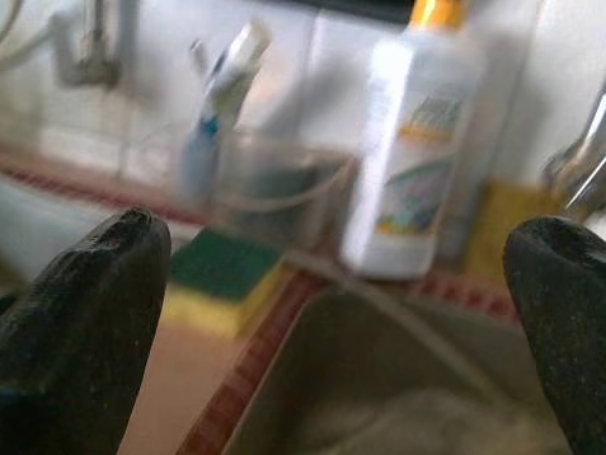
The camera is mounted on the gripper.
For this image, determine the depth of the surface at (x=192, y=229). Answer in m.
~0.460 m.
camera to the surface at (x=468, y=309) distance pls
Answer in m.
~0.433 m.
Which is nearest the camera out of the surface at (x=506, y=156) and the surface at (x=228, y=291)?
The surface at (x=228, y=291).
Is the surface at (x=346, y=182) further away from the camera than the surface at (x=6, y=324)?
Yes.
